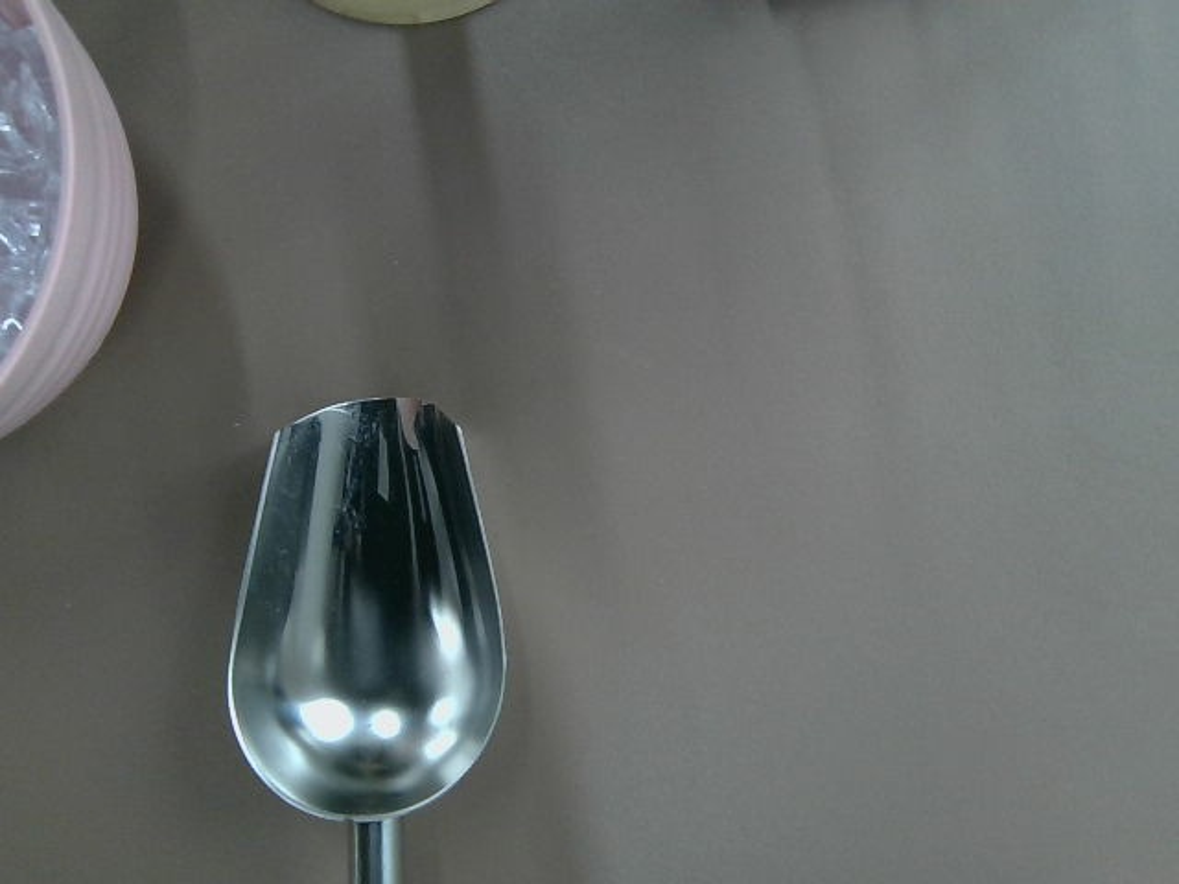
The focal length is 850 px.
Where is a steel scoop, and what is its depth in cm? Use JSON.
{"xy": [369, 608], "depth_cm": 30.6}
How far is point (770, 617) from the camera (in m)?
0.33
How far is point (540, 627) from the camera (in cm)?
33.5
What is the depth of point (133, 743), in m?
0.34
